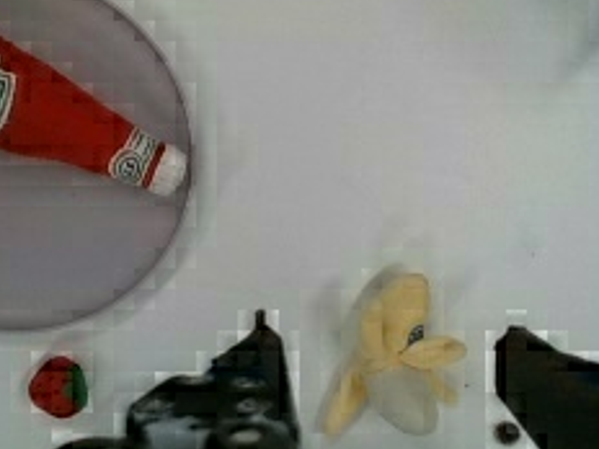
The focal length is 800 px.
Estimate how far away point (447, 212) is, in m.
0.57
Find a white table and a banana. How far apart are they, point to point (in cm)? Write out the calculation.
White table: at (401, 112), depth ≈ 56.8 cm
Banana: at (391, 349), depth ≈ 56.0 cm
Offset across the image ≈ 16.8 cm
Depth offset = 56.8 - 56.0 = 0.8 cm
Distance = √(offset across the image² + depth offset²) = √(16.8² + 0.8²) = 16.8 cm
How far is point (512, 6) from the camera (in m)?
0.57
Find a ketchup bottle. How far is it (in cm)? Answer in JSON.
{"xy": [16, 104], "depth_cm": 49.2}
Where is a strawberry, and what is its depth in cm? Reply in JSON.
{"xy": [60, 385], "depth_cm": 54.3}
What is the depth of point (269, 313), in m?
0.56
